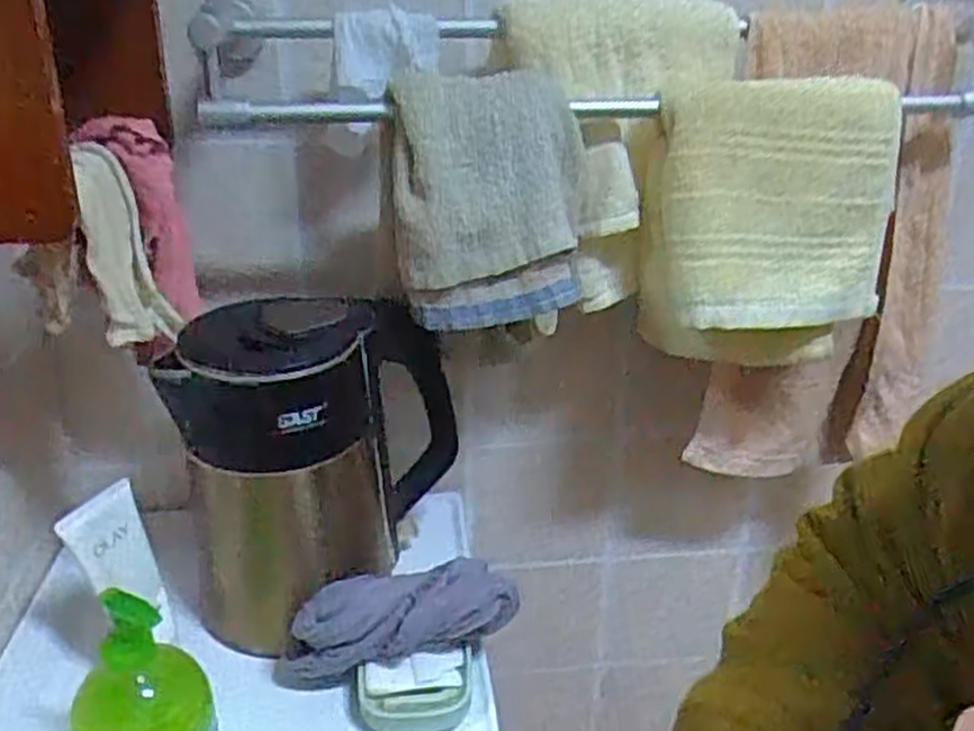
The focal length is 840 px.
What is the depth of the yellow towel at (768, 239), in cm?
64.7
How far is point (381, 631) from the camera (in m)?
0.597
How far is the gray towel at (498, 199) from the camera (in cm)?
60.4
